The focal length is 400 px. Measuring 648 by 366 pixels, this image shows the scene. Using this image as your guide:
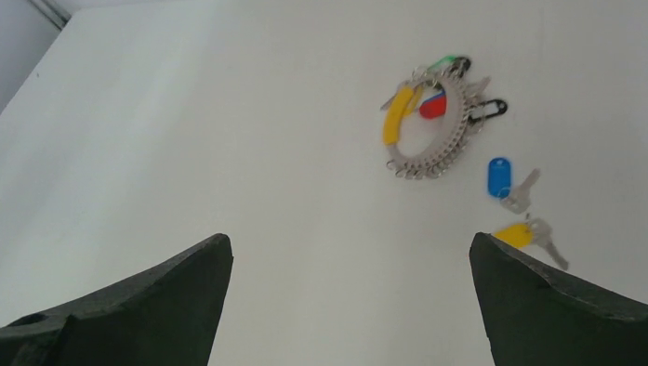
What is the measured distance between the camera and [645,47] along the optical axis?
41.5cm

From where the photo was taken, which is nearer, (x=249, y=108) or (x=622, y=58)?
(x=622, y=58)

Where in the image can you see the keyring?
[431,125]

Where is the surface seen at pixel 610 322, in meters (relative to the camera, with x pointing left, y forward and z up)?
(-0.052, 0.067, -0.025)

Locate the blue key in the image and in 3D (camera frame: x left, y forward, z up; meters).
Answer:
[499,176], at (-0.178, 0.392, 0.006)

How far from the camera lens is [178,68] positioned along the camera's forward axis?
656 mm

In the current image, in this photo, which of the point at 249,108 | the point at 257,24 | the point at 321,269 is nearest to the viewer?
the point at 321,269

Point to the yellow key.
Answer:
[515, 235]

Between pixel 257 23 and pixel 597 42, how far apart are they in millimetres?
479

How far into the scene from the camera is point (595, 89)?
1.343 feet

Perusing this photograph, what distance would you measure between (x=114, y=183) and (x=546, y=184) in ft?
1.77

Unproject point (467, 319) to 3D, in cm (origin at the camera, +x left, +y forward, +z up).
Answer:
(-12.7, 34.1, -12.1)

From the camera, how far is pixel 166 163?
1.827 ft

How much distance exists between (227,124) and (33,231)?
0.30m

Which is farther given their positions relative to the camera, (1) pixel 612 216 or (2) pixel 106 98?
(2) pixel 106 98

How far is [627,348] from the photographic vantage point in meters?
0.06

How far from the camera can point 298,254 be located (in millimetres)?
426

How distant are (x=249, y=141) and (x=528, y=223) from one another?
346 millimetres

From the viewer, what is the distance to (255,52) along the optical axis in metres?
0.62

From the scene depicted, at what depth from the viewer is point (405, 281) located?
375 millimetres
